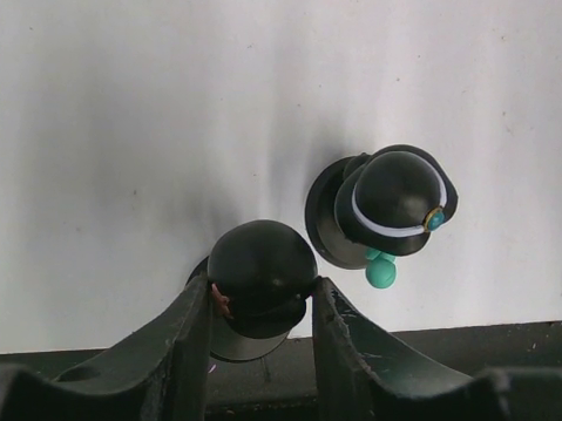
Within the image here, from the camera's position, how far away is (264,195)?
7.06 inches

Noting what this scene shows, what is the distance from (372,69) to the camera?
0.191m

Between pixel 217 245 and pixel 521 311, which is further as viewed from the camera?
pixel 521 311

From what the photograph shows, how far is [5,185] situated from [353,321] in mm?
123

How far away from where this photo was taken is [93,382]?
0.216 ft

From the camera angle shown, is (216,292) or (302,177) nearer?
(216,292)

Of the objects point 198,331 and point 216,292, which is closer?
point 198,331

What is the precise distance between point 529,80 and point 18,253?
0.748 feet

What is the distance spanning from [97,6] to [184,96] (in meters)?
0.040

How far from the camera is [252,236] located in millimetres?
134

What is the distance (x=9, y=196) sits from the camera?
0.493 feet

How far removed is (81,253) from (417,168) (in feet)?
0.382

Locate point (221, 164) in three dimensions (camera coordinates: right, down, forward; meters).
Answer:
(-0.023, -0.017, 0.173)

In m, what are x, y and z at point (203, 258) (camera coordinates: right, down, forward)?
(-0.030, 0.018, 0.173)

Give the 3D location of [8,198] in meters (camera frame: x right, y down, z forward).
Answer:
(-0.091, -0.004, 0.150)

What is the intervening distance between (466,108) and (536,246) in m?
0.079

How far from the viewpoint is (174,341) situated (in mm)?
91

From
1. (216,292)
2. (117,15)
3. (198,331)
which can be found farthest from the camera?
(117,15)

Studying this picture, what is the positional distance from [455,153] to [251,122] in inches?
3.72

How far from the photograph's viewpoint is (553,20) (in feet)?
0.722

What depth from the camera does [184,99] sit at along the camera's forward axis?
0.549 feet

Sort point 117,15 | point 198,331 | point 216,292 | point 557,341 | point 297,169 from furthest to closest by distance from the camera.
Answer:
1. point 557,341
2. point 297,169
3. point 117,15
4. point 216,292
5. point 198,331

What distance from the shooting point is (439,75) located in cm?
20.2
